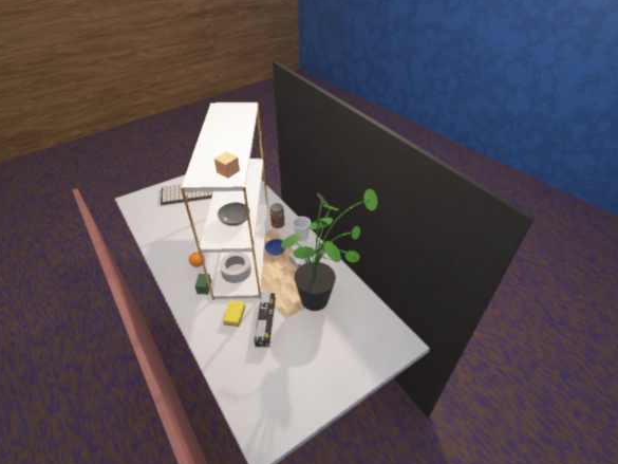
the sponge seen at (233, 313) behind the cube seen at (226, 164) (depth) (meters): 0.27
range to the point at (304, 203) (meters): 2.22
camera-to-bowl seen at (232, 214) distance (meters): 1.35
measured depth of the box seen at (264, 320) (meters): 1.30
